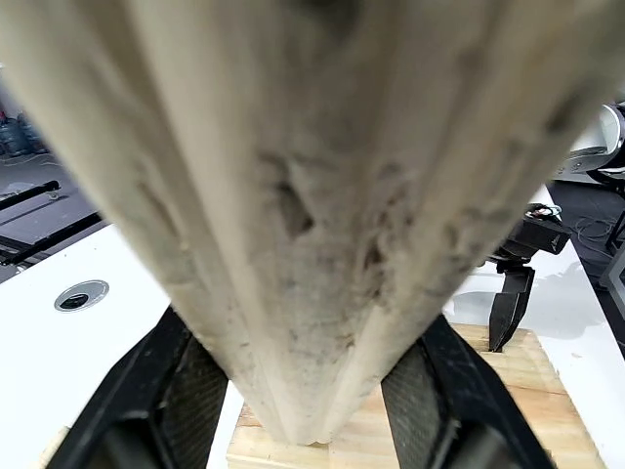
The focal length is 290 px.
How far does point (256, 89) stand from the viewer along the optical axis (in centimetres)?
3.4

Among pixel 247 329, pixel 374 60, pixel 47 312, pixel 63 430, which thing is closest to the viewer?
pixel 374 60

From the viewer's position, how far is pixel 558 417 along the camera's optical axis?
22.3cm

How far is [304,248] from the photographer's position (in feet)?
0.156

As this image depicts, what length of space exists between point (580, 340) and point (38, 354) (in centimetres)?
54.0

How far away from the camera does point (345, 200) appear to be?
43 mm

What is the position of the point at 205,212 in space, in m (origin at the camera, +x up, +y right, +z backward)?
(0.006, -0.016, -0.044)

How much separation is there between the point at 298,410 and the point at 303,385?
0.017 m

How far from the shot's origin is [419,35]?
1.27 inches

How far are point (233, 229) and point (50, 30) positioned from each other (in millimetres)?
30

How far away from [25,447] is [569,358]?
474mm

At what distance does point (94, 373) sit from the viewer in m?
0.269

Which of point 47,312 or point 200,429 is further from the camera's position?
point 47,312

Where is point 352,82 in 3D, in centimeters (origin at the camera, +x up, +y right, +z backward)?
(2.0, 0.5, -3.4)

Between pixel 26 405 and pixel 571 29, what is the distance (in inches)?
14.69

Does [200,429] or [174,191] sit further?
[200,429]

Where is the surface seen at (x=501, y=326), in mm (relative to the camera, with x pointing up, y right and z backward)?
(-65, 172, -271)

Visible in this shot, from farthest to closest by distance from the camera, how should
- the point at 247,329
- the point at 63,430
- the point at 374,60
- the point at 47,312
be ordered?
the point at 47,312 → the point at 63,430 → the point at 247,329 → the point at 374,60

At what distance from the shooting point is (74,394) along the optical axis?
0.831 ft

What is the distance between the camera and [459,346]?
62 millimetres

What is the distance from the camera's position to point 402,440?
2.70 inches

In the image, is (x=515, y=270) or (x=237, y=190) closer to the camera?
(x=237, y=190)

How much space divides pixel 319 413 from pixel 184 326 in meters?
0.048
